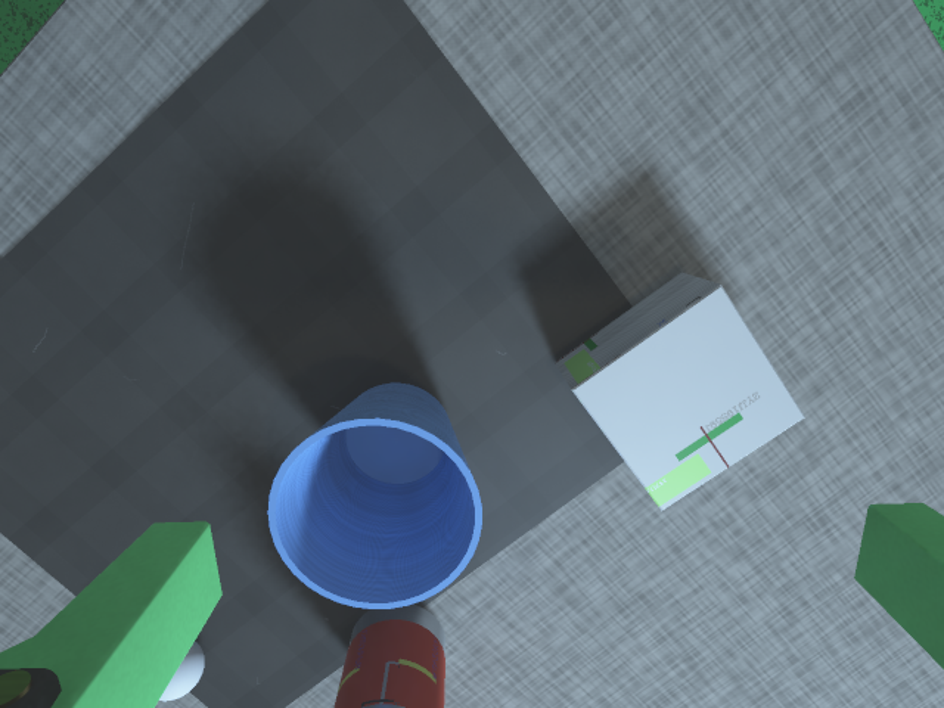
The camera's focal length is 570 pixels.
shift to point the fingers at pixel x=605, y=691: 7.7 centimetres right, 25.7 centimetres down
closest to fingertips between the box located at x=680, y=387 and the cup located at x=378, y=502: the box
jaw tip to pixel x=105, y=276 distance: 29.1 centimetres
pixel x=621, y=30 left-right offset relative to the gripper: 6.2 centimetres right
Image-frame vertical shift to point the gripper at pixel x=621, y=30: up
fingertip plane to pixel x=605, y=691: 21.2 centimetres
